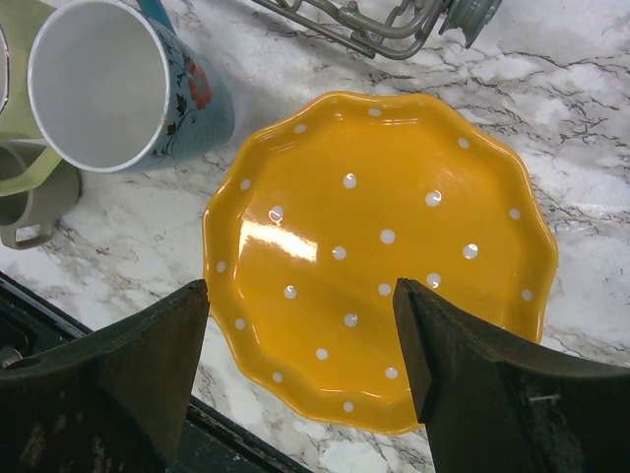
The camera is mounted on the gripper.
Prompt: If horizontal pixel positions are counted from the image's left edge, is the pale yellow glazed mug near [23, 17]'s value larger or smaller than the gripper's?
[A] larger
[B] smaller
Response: [B] smaller

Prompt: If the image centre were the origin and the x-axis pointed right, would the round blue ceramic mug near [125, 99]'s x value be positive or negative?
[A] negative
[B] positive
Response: [A] negative

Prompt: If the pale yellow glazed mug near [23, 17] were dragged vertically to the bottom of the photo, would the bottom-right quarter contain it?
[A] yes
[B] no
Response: [B] no

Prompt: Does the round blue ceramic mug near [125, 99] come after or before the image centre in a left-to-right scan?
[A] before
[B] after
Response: [A] before

